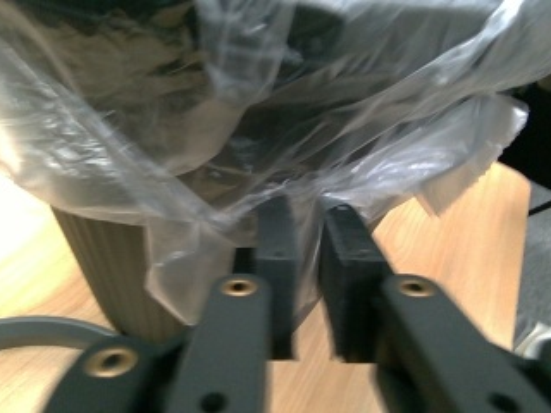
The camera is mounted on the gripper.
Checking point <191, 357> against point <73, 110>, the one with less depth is point <191, 357>.
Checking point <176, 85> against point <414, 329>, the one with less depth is point <414, 329>.
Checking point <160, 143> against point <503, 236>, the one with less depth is point <160, 143>.
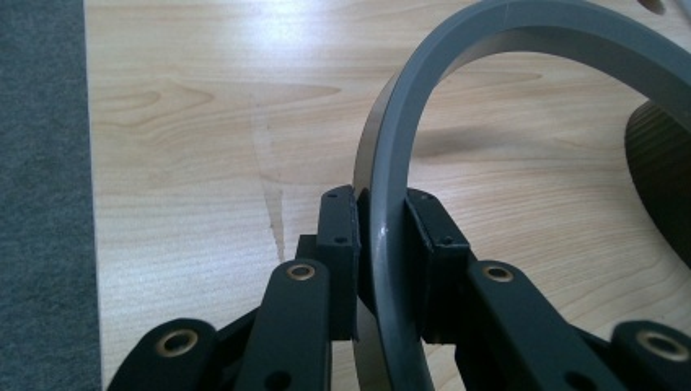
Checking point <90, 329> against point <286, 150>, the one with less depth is point <286, 150>.
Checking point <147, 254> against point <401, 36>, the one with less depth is point <147, 254>.
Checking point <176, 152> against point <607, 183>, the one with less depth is point <176, 152>.
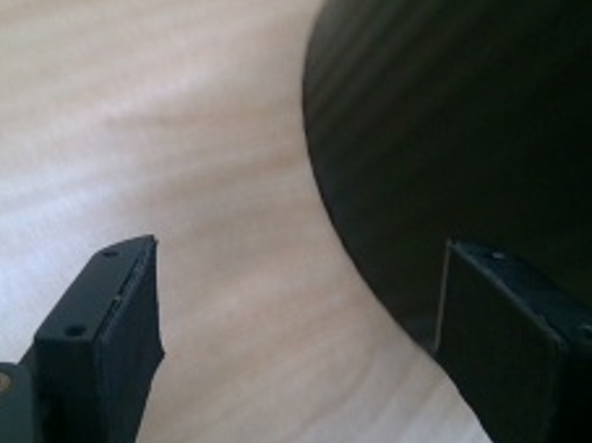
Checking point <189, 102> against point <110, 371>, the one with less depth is point <110, 371>.
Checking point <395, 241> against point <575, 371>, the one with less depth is point <575, 371>.
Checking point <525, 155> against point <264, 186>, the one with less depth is point <525, 155>.
